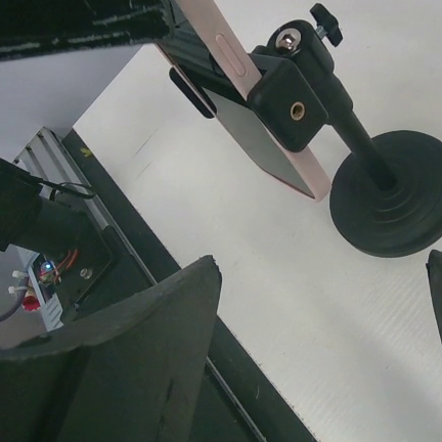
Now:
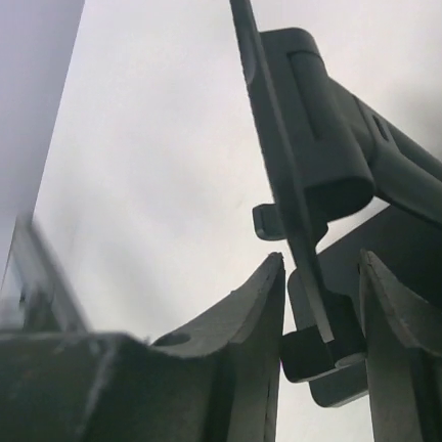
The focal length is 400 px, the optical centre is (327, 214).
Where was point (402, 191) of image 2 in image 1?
moved
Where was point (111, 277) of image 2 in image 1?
[199, 175]
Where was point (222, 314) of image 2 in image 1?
on the gripper
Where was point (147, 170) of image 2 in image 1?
hidden
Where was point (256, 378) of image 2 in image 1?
on the gripper
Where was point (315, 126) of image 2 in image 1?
moved
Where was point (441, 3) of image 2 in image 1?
out of view
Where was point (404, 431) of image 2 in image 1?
on the gripper
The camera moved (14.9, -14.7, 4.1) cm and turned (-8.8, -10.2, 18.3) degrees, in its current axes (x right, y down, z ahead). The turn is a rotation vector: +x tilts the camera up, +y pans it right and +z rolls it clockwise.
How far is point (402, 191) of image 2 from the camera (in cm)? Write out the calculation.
In image 1: it moved, so can't triangulate
Depth by eye ≈ 10.8 cm
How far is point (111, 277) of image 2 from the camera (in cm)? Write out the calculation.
In image 1: (199, 175)
Lens distortion: small
Without the rotation = (199, 175) rotated by (8.8, 10.2, -18.3) degrees = (256, 146)
Disparity in x = 256 − 111 = 145 px
Pixels from centre = 256 − 327 = -71 px
Depth = (focal length × move right − pixels from centre × move ahead) / disparity = (400 × 14.9 − (-71) × 4.1) / 145 = (5960 − (-291.1)) / 145 = 6251.1 / 145 = 43.1 cm
